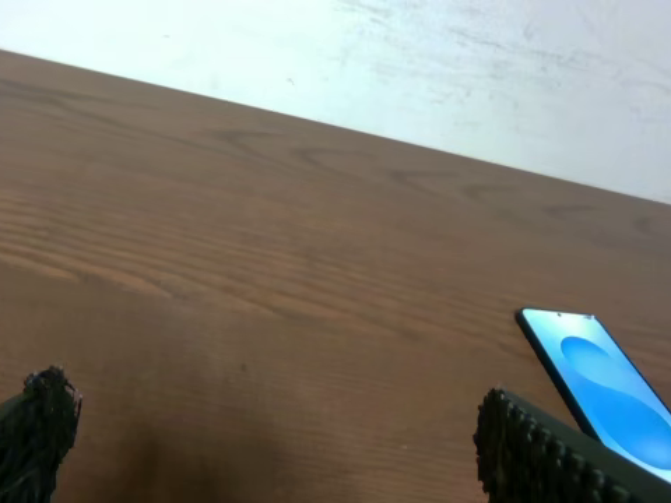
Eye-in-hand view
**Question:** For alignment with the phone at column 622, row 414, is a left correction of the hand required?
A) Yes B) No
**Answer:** B)

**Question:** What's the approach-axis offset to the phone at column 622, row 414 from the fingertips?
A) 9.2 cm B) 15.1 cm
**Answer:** B)

